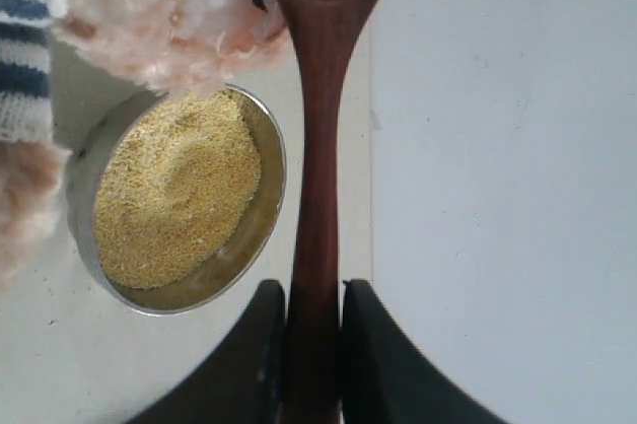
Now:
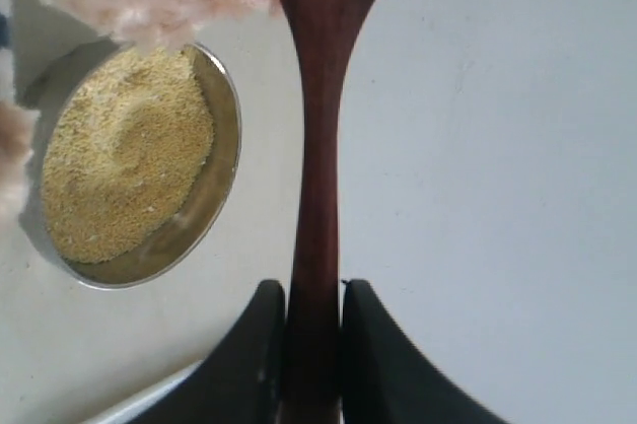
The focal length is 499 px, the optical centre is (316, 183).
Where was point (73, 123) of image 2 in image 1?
[127, 161]
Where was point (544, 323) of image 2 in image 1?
[620, 378]
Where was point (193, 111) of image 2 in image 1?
[241, 149]
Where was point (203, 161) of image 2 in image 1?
[251, 197]
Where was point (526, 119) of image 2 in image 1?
[590, 156]
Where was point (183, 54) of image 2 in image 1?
[230, 98]
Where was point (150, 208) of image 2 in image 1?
[200, 240]
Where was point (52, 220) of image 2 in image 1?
[106, 248]
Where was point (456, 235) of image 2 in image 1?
[520, 278]
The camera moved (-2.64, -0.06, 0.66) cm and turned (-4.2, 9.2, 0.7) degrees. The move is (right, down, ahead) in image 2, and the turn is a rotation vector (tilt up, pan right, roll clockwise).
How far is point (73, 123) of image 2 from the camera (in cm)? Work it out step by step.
Match in image 1: (127, 161)
Lens distortion: small
Corrected for the turn = (127, 161) rotated by (4.2, -9.2, -0.7) degrees = (26, 124)
Shift in x = 26 - 73 = -47 px
Pixels from centre = 26 - 316 = -290 px
Depth = (focal length × move right - pixels from centre × move ahead) / shift = (499 × (-2.64) - (-290) × 0.66) / (-47) = (-1317.36 - (-191.4)) / (-47) = -1125.96 / (-47) = 24.0 cm
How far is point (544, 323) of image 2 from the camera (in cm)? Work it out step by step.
Match in image 1: (620, 378)
Lens distortion: small
Corrected for the turn = (620, 378) rotated by (4.2, -9.2, -0.7) degrees = (515, 321)
Shift in x = 515 - 544 = -29 px
Pixels from centre = 515 - 316 = 199 px
Depth = (focal length × move right - pixels from centre × move ahead) / shift = (499 × (-2.64) - 199 × 0.66) / (-29) = (-1317.36 - 131.34) / (-29) = -1448.7 / (-29) = 50.0 cm
